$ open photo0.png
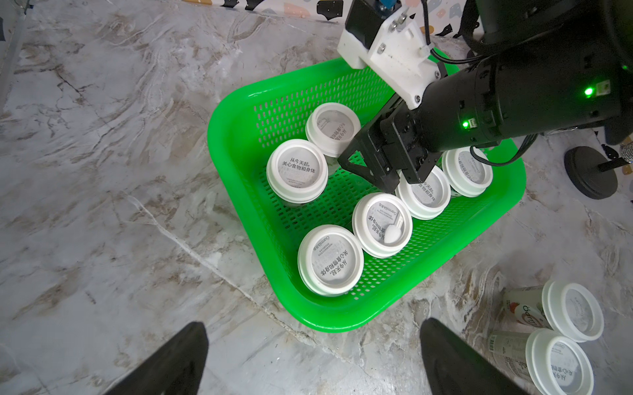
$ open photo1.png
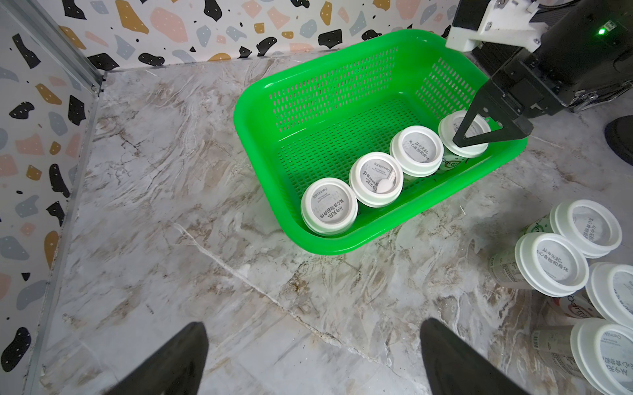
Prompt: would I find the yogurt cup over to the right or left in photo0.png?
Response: right

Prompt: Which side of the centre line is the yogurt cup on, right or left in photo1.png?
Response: right

